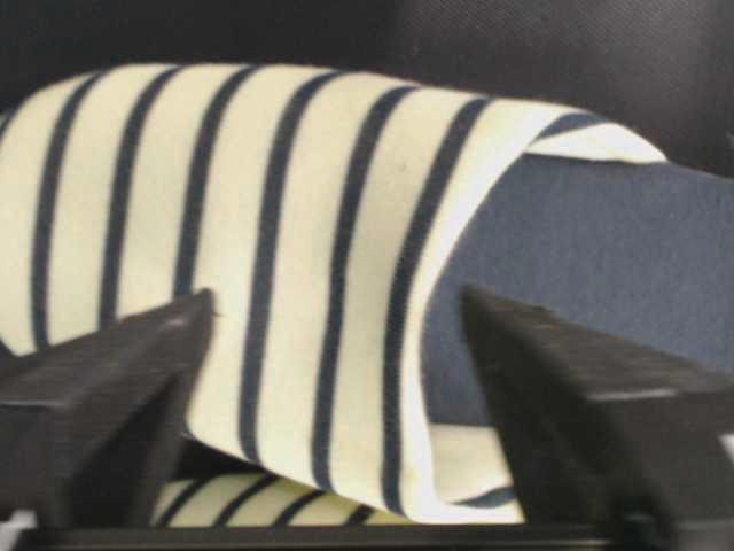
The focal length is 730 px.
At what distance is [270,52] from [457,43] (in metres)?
0.053

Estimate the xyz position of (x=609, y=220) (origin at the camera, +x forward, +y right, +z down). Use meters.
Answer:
(0.204, 0.072, -0.014)

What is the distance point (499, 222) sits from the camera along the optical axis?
207 mm

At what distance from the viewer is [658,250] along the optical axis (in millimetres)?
205

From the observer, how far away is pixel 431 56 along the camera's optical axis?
0.207 metres

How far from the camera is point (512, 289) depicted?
20.9 cm

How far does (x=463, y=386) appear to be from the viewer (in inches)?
8.59

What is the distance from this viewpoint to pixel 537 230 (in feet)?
0.676

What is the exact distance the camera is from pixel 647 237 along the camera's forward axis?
20.4 centimetres

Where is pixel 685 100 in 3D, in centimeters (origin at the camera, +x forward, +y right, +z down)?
(20.6, 9.4, -4.8)

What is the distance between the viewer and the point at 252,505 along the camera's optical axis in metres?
0.206

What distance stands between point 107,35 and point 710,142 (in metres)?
0.178

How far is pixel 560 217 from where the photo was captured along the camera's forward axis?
0.205m

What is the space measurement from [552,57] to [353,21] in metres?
0.057

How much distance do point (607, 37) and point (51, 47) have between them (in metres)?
0.161

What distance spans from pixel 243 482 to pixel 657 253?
13.7 cm

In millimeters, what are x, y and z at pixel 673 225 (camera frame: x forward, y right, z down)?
(203, 89, -13)

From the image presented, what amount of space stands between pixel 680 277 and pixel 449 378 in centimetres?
7.2
